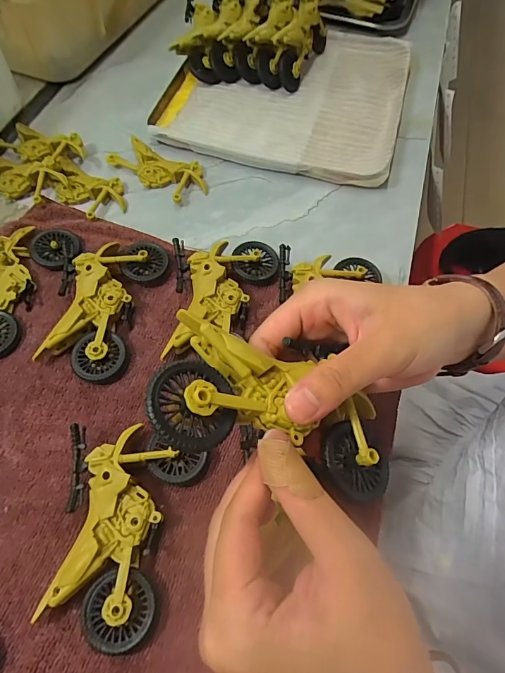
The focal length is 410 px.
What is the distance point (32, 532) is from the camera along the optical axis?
233 millimetres

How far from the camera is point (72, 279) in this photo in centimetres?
30.4

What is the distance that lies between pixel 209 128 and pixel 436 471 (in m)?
0.38

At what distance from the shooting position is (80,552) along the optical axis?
0.705 feet

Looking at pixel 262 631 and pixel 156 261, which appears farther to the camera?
pixel 156 261

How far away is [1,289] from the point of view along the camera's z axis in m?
0.30

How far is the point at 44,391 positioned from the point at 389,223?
0.31 metres

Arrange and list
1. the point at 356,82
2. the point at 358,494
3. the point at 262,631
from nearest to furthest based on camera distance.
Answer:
the point at 262,631
the point at 358,494
the point at 356,82

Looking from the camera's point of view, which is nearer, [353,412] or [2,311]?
[353,412]

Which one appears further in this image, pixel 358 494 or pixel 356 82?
pixel 356 82

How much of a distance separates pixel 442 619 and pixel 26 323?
1.149ft

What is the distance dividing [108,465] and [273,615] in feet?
0.43

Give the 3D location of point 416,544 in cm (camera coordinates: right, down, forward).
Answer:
(12.2, 15.4, 30.2)

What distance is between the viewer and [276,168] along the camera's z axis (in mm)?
387

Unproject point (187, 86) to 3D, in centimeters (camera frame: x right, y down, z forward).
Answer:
(-7.0, -27.2, 44.2)

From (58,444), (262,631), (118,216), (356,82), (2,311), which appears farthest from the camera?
(356,82)

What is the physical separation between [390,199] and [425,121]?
127 millimetres

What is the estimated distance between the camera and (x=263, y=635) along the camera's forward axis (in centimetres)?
13.2

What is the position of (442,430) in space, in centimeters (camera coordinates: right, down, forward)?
(16.6, 8.2, 35.5)

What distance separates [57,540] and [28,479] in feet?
0.14

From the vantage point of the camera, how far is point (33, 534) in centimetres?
23.3

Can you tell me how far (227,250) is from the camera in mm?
338

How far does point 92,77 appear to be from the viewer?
1.474 feet
